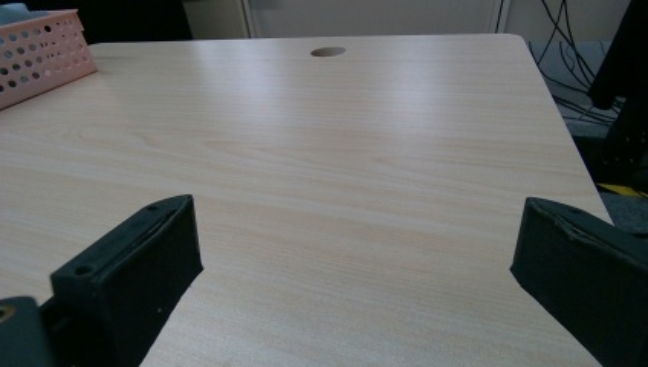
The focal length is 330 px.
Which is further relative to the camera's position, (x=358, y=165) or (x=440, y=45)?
(x=440, y=45)

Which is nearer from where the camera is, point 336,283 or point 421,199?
point 336,283

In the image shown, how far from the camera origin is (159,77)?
0.443 metres

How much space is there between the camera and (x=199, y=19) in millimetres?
1863

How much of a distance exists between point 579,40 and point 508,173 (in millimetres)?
1542

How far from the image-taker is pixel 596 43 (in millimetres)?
1326

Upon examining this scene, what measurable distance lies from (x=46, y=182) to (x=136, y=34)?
51.72 inches

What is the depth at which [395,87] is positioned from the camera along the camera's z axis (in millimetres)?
340

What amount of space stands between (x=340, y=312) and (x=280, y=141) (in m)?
0.161

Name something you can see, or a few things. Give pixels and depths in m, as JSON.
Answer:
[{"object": "bare table", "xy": [344, 153], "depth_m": 0.249}]

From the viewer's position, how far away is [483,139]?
0.247m

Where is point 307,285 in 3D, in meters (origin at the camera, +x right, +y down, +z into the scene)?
(-0.007, 0.048, 0.160)

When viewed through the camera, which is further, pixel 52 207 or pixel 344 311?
pixel 52 207

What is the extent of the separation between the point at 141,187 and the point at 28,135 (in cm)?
19.7

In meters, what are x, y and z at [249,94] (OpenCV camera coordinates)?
(-0.079, -0.099, 0.361)

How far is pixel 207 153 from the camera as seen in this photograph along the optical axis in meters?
0.268

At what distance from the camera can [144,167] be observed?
10.23 inches

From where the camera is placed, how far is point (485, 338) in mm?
133
